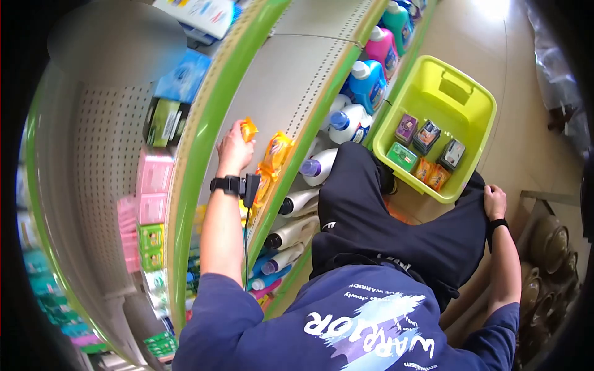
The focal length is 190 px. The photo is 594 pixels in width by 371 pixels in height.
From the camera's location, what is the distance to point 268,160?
1.585 ft

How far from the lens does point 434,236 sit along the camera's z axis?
0.34m

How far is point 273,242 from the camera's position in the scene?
0.68 meters

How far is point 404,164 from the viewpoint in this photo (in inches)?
25.92

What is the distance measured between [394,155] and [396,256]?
45.6cm

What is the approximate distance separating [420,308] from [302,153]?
438 millimetres

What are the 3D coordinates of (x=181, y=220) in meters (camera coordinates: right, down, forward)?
(-0.221, 0.046, 0.279)

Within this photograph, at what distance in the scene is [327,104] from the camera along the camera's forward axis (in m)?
0.44

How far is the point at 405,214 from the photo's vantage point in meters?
0.80

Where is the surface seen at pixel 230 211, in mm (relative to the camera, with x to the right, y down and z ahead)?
(-141, 32, 328)

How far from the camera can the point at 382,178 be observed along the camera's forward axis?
605 millimetres

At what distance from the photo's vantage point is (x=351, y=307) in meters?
0.21

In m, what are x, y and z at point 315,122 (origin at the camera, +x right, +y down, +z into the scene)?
(0.022, -0.182, 0.458)

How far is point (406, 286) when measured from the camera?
0.868 ft

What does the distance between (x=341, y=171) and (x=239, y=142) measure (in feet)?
0.84

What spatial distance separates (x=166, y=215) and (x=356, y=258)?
1.353ft
